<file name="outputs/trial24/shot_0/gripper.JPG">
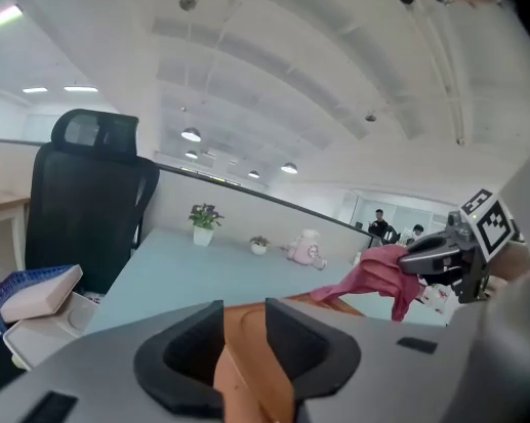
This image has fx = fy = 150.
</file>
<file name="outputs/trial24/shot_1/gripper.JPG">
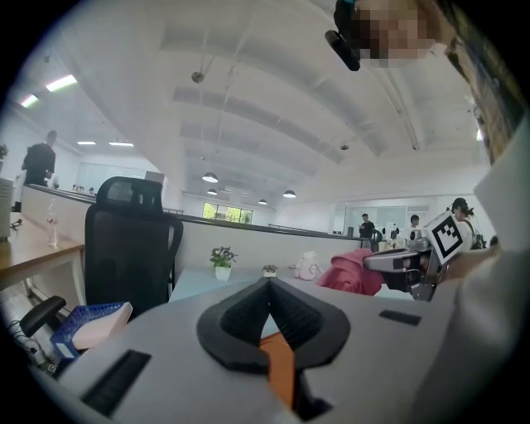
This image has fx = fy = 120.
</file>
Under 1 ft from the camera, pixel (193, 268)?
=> no
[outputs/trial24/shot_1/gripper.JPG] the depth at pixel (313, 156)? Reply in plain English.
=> The photo places pixel (313, 156) at a depth of 12.8 ft.
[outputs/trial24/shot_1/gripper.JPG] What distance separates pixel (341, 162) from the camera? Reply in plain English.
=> The estimated depth of pixel (341, 162) from the camera is 12.9 ft.
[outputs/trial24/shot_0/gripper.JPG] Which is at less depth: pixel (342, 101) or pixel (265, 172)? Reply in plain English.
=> Measured from the camera, the closer of pixel (342, 101) and pixel (265, 172) is pixel (342, 101).
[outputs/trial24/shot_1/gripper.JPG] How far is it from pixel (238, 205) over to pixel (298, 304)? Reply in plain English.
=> distance from pixel (238, 205) to pixel (298, 304) is roughly 18.4 ft
